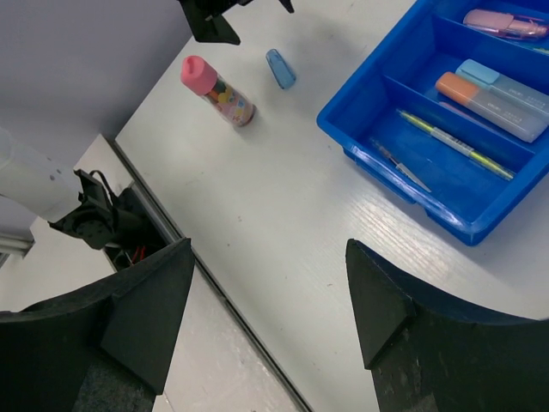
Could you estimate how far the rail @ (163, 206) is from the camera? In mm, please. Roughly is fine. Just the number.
572
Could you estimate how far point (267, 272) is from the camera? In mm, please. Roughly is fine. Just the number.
435
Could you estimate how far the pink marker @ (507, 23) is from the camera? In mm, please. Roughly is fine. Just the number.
354
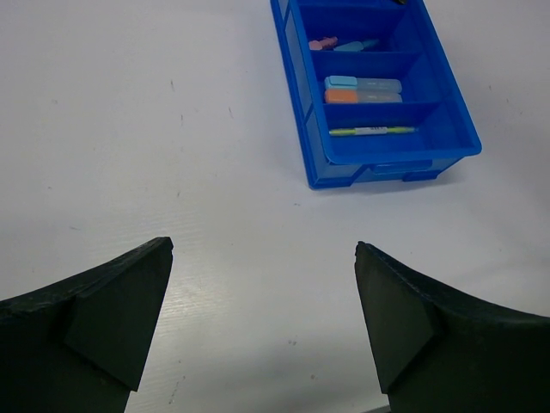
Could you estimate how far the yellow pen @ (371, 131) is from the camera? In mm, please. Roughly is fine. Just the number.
456
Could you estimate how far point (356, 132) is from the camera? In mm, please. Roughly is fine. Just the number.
451
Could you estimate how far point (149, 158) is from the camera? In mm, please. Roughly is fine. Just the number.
402
